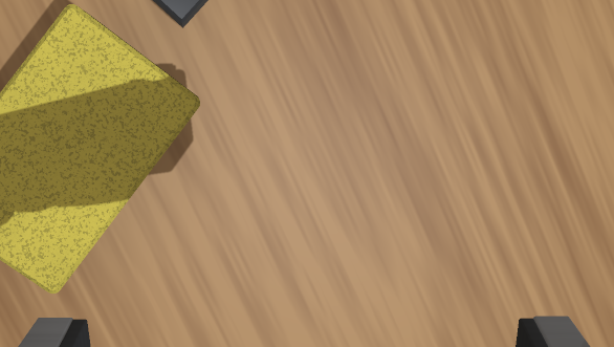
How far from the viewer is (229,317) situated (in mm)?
363

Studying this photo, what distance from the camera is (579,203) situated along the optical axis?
38.5cm

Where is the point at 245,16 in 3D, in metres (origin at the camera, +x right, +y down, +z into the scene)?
(-0.030, -0.076, 0.346)

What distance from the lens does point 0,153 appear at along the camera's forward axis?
30.0cm

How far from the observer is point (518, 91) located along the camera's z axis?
37.2 centimetres

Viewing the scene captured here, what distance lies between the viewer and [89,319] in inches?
13.86

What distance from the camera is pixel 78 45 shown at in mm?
299

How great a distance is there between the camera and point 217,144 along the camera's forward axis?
0.352 metres

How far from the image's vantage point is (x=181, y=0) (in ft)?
1.034

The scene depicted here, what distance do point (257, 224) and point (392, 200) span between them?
70 millimetres

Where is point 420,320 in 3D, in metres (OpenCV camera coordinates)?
(0.060, 0.077, 0.379)

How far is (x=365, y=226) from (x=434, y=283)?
4.9cm

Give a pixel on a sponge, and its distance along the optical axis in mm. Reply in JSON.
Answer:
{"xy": [61, 150], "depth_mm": 303}
